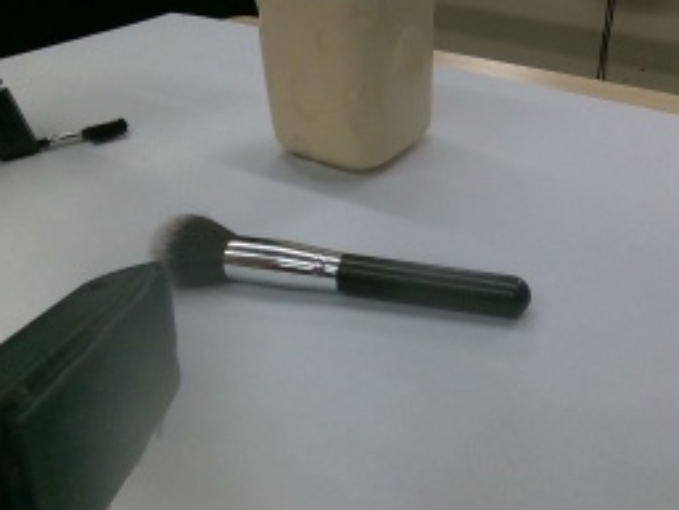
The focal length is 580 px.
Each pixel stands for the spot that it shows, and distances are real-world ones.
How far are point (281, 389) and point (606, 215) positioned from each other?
0.627 feet

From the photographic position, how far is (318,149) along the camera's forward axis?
345 millimetres

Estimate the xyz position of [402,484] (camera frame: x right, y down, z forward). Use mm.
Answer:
(20, 72, 180)

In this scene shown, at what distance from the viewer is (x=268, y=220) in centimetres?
30.8

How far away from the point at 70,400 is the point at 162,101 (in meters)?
0.426

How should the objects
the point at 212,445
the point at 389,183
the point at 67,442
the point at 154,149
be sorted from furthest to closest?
the point at 154,149 > the point at 389,183 > the point at 212,445 > the point at 67,442

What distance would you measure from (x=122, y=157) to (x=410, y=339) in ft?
0.805

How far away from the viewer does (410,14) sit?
303 mm

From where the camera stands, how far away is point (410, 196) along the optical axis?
0.318 meters

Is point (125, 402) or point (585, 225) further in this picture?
point (585, 225)

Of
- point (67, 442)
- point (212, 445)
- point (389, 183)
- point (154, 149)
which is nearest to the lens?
point (67, 442)

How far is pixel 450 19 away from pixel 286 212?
1453mm

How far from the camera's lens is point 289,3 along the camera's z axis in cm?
30.0

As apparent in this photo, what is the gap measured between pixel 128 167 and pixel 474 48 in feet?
4.632

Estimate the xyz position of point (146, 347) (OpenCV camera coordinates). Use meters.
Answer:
(-0.026, 0.013, 0.081)

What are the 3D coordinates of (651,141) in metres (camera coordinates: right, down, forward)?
(0.203, -0.074, 0.352)

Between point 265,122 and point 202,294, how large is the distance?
0.187 metres

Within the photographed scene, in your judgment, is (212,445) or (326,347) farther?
(326,347)

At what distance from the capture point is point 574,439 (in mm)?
186

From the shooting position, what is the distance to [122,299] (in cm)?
7.7

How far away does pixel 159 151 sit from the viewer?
0.383 m

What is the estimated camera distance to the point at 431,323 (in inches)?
9.28

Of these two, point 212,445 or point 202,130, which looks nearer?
point 212,445
